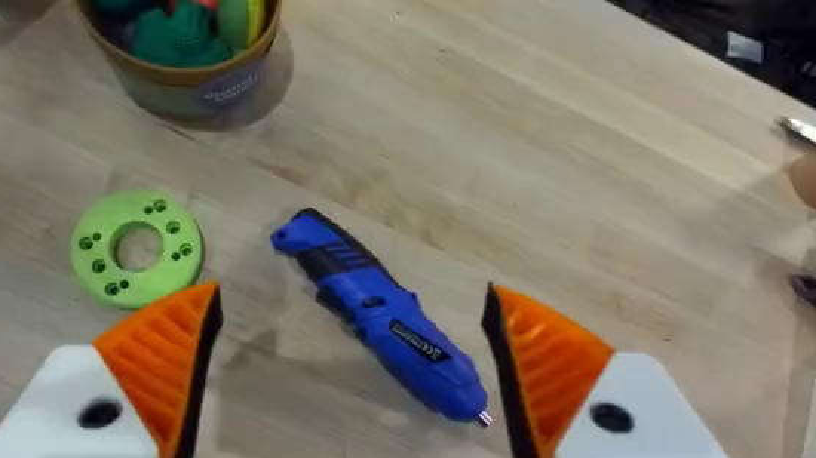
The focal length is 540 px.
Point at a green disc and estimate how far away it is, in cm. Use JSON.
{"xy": [131, 209], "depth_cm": 40.3}
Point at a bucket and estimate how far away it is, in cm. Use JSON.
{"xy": [187, 94], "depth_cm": 38.3}
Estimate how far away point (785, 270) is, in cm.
51.5
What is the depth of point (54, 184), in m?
0.413
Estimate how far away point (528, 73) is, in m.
0.502
